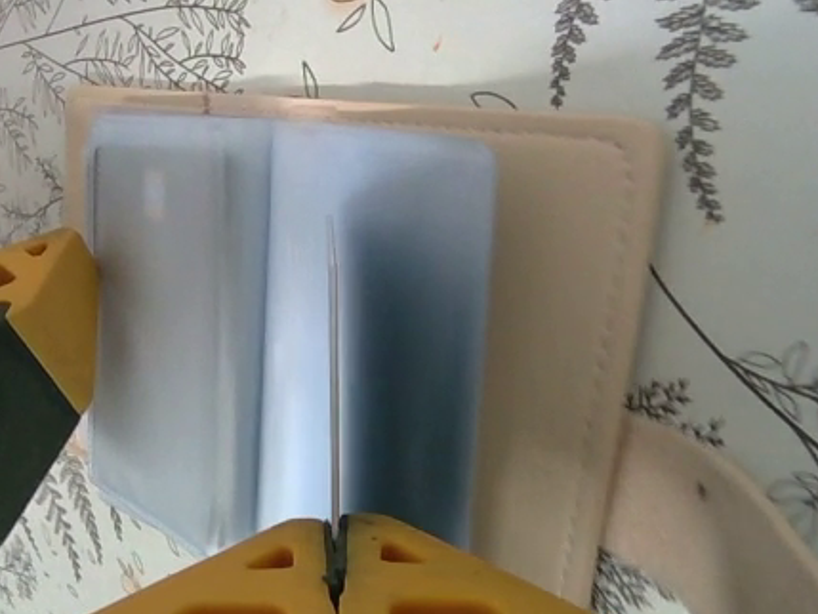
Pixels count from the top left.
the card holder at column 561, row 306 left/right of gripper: right
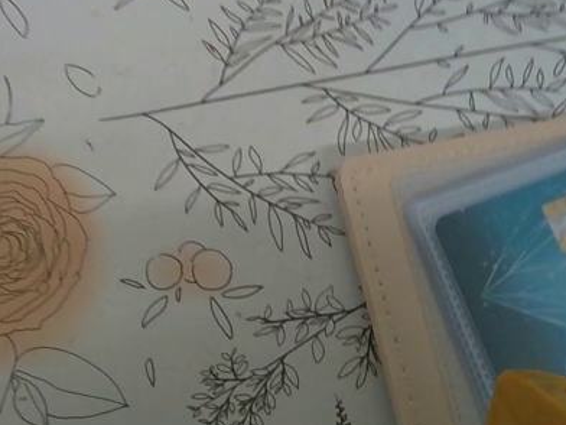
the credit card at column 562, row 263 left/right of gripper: right
